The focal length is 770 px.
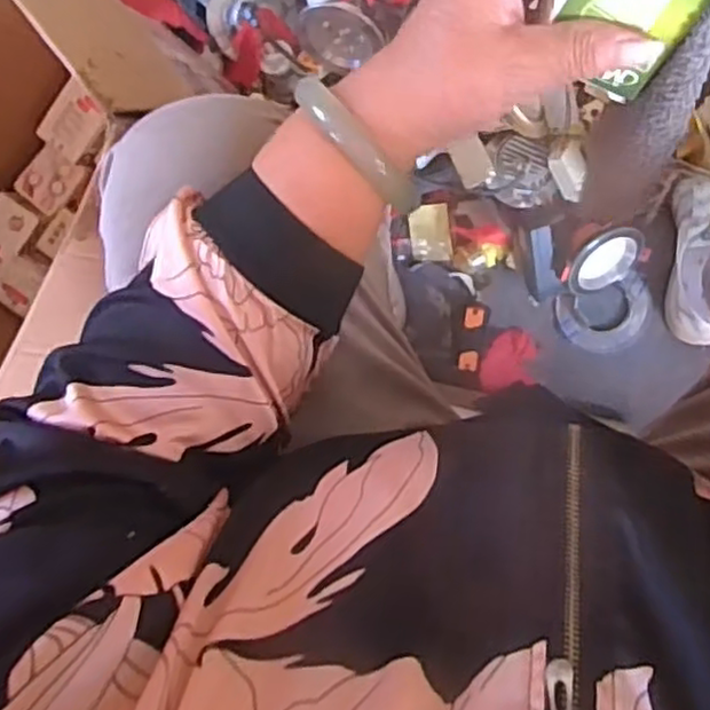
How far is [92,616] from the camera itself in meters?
0.240

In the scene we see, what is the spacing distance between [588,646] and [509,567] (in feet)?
0.116

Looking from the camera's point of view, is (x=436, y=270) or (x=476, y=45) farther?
(x=436, y=270)

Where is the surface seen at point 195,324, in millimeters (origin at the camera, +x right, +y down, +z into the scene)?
(-66, -15, 335)

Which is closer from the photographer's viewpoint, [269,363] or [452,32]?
[452,32]

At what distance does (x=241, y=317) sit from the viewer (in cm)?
33.2

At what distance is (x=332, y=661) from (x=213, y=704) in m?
0.036

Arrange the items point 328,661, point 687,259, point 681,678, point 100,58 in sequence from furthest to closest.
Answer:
point 687,259 → point 100,58 → point 328,661 → point 681,678

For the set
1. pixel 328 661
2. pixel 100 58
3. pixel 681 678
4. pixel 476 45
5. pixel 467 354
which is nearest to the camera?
pixel 681 678

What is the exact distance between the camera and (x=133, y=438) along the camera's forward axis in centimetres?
33.9

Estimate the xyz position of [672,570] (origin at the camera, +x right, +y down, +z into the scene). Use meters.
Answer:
(0.103, 0.068, 0.246)

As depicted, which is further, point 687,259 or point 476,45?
point 687,259

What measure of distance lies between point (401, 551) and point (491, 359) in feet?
1.871

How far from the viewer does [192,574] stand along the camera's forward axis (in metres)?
0.276

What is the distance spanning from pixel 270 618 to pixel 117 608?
0.158 feet

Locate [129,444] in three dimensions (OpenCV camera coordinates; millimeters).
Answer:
(-91, 35, 338)

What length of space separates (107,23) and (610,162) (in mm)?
376

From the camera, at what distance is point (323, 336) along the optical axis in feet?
1.169

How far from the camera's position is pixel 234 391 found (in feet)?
1.126

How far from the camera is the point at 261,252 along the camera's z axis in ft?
1.082

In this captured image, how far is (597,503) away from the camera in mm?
276

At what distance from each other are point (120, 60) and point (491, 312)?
18.30 inches

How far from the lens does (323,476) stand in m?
0.333
